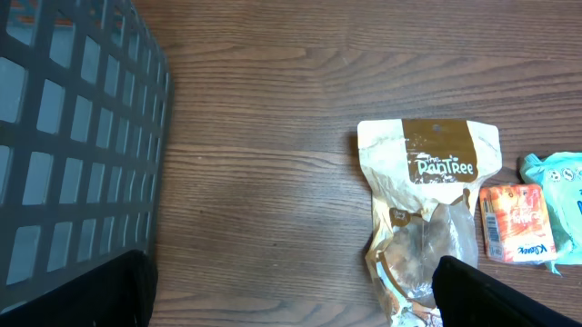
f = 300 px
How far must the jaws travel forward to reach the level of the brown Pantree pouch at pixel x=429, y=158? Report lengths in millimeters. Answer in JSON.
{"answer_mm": 178}

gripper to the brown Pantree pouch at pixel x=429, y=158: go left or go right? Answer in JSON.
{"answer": "right"}

